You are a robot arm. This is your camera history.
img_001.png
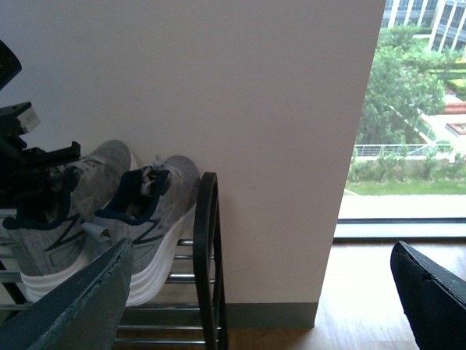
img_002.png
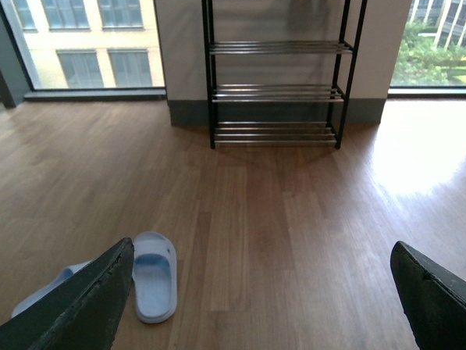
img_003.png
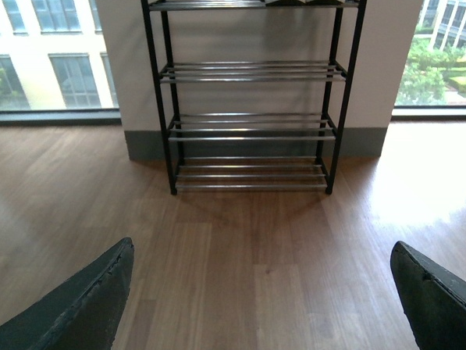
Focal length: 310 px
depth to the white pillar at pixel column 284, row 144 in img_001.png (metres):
0.523
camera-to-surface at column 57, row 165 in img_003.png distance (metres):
1.177
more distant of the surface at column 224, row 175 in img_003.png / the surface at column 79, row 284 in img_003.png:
surface at column 224, row 175 in img_003.png
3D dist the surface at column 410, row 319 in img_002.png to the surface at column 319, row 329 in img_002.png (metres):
0.579
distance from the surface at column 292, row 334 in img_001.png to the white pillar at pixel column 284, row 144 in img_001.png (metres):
0.581
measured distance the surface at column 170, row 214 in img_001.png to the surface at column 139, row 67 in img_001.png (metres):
0.225
